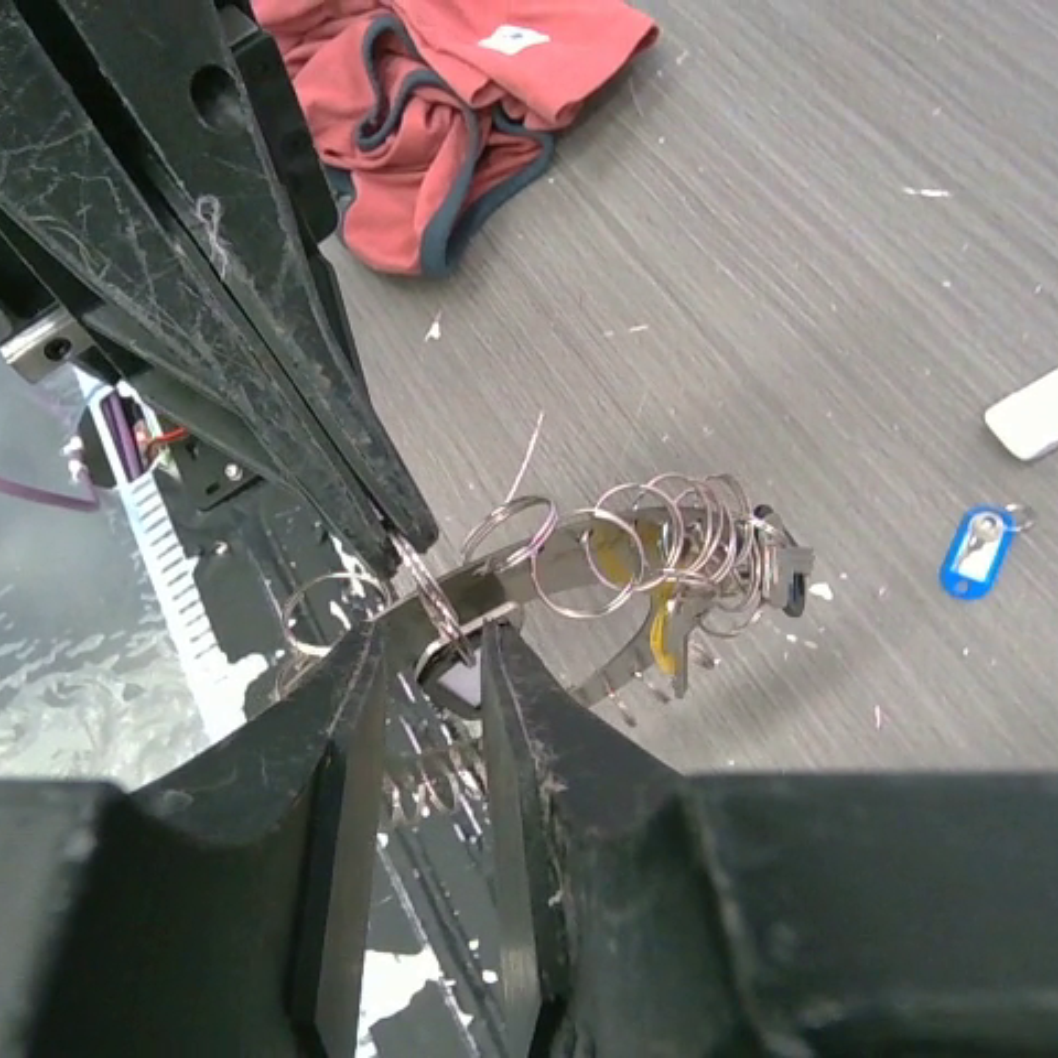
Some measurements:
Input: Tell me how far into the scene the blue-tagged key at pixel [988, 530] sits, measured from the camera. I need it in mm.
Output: 412 millimetres
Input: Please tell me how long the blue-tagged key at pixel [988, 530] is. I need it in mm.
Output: 53 millimetres
